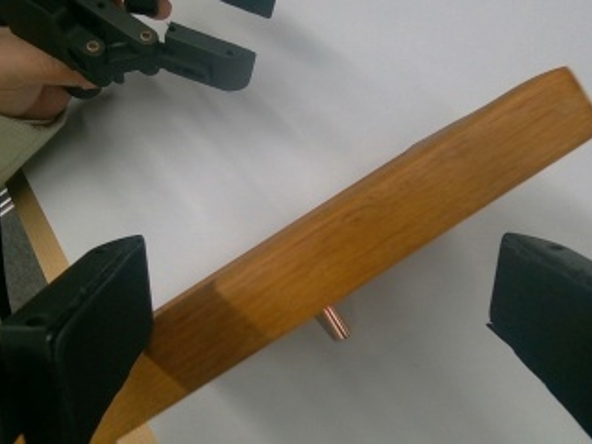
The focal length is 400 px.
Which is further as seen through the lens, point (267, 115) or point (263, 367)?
point (267, 115)

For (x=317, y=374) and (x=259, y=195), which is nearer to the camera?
(x=317, y=374)

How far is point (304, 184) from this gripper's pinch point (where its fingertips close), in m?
0.13

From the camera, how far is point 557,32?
0.24 m

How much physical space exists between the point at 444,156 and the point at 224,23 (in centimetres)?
25.3

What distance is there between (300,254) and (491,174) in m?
0.06

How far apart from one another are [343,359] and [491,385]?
0.07m

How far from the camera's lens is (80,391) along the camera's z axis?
0.204 feet

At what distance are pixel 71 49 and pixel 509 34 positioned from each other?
245mm

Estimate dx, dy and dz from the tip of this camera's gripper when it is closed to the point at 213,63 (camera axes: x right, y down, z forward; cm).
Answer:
(-4.3, -7.8, 6.8)

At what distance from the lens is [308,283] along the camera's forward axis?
9.6 cm

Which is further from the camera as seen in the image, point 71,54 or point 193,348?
point 71,54

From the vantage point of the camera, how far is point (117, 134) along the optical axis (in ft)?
0.93

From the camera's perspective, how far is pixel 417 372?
0.19m

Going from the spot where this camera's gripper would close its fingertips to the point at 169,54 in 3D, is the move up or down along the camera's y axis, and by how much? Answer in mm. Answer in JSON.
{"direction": "up", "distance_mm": 82}

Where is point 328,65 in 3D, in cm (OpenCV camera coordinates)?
(2.2, -10.4, 26.9)

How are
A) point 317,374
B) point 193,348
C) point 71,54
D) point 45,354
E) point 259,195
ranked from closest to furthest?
1. point 45,354
2. point 193,348
3. point 71,54
4. point 317,374
5. point 259,195

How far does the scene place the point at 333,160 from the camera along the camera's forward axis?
0.24 m

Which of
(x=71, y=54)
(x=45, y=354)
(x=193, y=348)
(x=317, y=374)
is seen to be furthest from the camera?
(x=317, y=374)

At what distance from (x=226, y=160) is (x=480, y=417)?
0.639 ft

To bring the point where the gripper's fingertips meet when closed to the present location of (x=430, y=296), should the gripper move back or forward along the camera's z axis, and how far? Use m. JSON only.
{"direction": "forward", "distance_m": 0.091}

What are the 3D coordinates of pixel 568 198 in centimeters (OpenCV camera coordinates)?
(13.9, -1.2, 20.7)

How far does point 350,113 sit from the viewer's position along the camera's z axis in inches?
9.93

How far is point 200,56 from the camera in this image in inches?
6.99

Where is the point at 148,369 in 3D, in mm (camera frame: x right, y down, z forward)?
(-35, 35, 95)

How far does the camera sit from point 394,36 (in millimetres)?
267

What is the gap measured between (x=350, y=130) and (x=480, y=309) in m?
0.12
